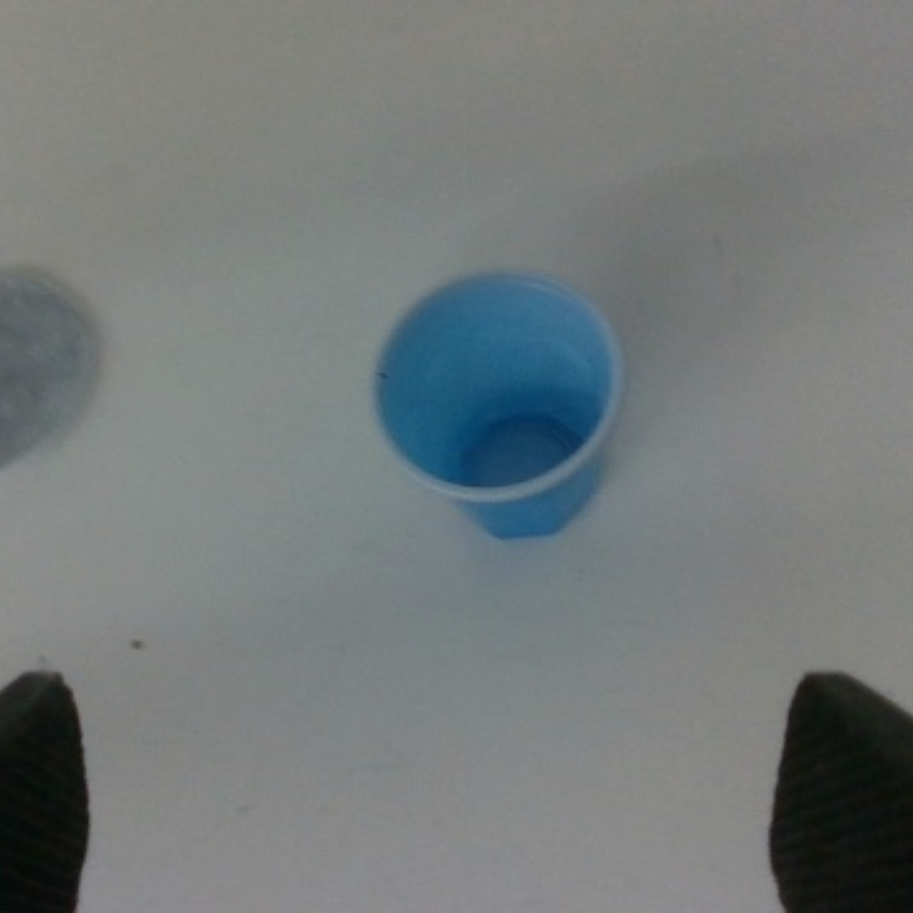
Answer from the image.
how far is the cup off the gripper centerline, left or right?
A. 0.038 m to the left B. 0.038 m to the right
B
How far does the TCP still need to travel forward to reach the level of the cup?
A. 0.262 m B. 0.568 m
A
